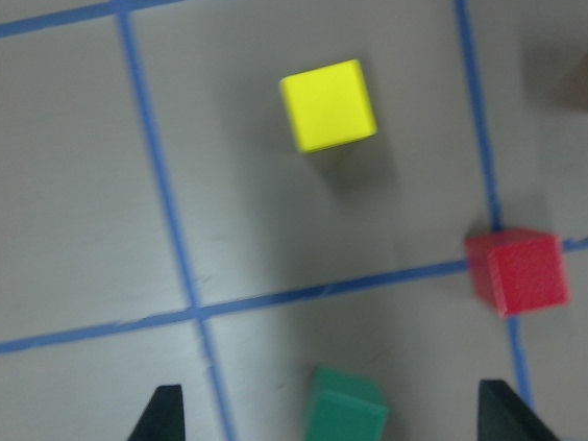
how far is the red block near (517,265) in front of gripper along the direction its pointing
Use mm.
183 mm
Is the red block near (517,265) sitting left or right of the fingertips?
right
